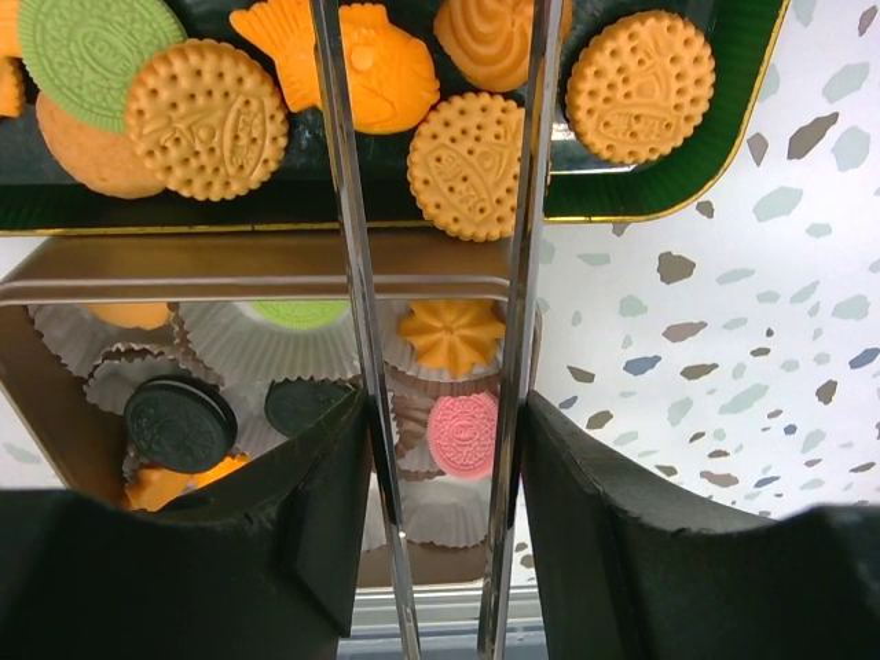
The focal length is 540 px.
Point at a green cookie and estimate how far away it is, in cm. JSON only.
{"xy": [300, 315], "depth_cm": 22.8}
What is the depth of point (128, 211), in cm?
18.8
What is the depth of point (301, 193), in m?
0.20
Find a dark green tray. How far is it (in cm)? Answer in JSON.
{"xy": [41, 200], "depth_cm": 18.9}
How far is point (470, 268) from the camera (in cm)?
17.5
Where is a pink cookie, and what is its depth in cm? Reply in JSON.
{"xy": [462, 422], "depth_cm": 25.1}
